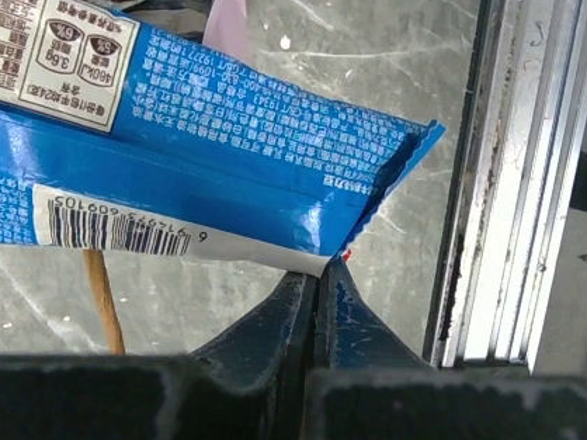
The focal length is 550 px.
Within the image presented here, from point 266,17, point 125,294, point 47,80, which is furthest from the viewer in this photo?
point 125,294

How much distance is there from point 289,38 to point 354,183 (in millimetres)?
252

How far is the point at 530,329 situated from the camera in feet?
1.470

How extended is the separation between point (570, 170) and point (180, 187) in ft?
1.271

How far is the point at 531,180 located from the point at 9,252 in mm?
367

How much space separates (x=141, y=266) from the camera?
37.2cm

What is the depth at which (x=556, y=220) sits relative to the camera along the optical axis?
1.399 ft

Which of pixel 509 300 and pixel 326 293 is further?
pixel 509 300

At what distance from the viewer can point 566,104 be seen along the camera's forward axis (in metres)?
0.400

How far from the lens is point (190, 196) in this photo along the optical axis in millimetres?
116

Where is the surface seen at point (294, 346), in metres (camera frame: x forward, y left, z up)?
(0.085, 0.000, -0.019)

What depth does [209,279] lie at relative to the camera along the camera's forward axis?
38.4 centimetres

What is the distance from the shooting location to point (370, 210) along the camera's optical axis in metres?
0.126

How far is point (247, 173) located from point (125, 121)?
2.6 centimetres

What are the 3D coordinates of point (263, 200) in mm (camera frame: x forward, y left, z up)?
(118, 6, 4)

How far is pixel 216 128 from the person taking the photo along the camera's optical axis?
11.5 cm

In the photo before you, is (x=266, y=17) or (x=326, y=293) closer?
(x=326, y=293)

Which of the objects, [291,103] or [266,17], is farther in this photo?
[266,17]

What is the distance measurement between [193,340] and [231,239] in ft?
0.956

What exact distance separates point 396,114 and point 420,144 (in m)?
0.261

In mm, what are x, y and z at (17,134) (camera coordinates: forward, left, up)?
(108, 52, 16)

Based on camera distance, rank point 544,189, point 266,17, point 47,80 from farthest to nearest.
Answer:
point 544,189 → point 266,17 → point 47,80

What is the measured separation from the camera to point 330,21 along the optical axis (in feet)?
1.154
